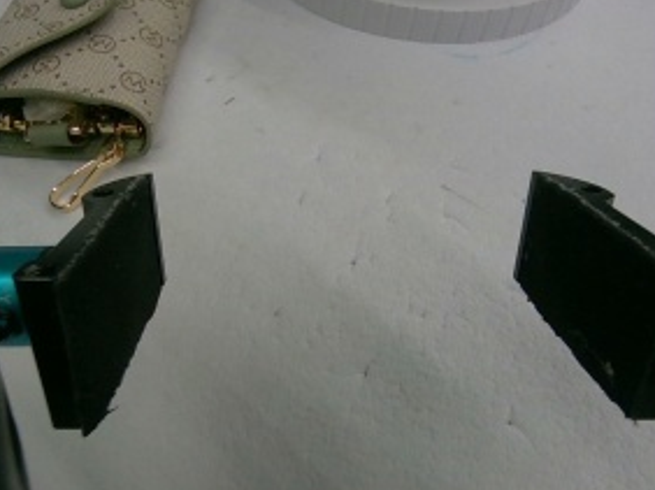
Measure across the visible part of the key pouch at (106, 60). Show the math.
True size: about 6.2 cm
Opposite edges: (11, 3), (162, 95)
Apparent size = sqrt((162 - 11)^2 + (95 - 3)^2) = 177 px
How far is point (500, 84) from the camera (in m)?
0.197
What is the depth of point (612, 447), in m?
0.122
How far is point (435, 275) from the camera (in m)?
0.148
